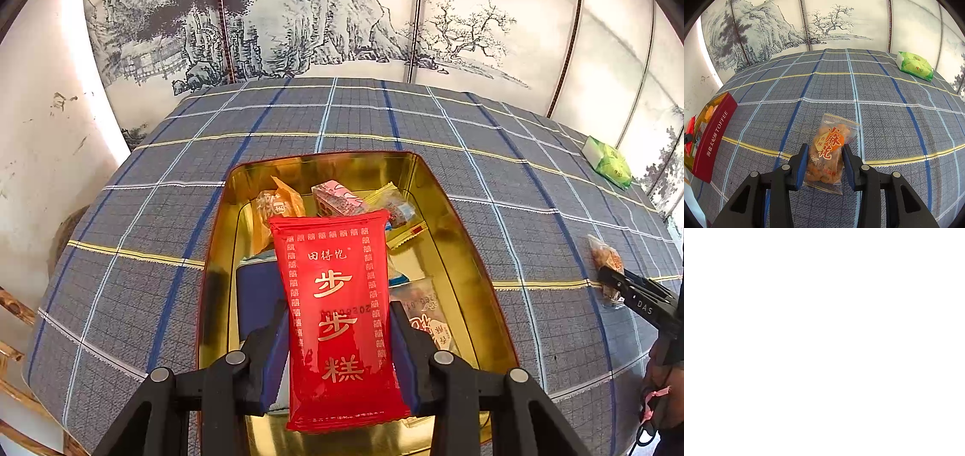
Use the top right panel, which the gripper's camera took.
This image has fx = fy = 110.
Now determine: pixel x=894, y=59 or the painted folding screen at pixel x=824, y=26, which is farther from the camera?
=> The painted folding screen at pixel x=824, y=26 is more distant.
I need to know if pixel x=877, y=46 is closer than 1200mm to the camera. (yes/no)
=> Yes
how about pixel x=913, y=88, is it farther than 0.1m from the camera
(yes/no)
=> Yes
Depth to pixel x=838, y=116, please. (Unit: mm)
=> It's about 159mm away.
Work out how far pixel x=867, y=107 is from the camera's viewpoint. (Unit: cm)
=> Approximately 17.2cm.
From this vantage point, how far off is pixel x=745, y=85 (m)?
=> Roughly 0.314m from the viewpoint.
